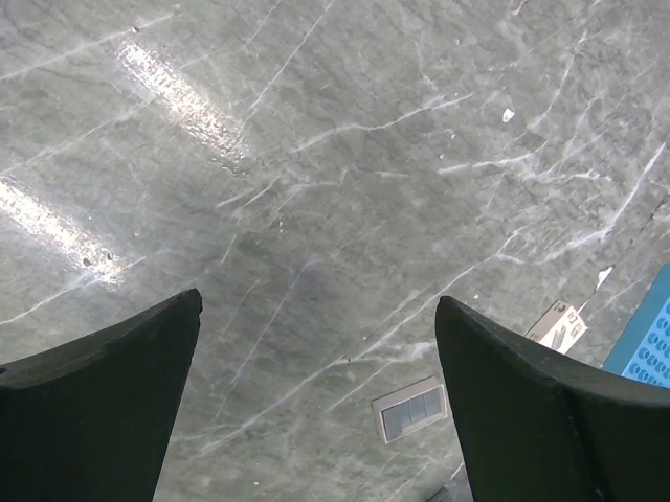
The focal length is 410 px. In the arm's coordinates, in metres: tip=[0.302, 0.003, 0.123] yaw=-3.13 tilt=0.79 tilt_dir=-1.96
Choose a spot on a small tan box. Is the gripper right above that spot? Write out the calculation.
Small tan box: at (561, 326)
Going straight down, the gripper lands at: (258, 253)
Error right in the picture ≈ 0.241 m
Error up in the picture ≈ -0.068 m
Picture right, in the arm's axes = (cos(yaw), sin(yaw)) = (cos(-3.13), sin(-3.13)) = (-1.000, -0.012)
Picture up, in the arm's axes = (-sin(yaw), cos(yaw)) = (0.012, -1.000)
Move = error right × picture right + error up × picture up = 0.241 × (-1.000, -0.012) + (-0.068) × (0.012, -1.000) = (-0.242, 0.065) m
New position = tip + move = (0.302, 0.003) + (-0.242, 0.065) = (0.060, 0.068) m
Distance to move = √((-0.242)² + 0.065²) = 0.251 m
Lined up (within 0.02 m)? 0.251 ≥ 0.02, so no
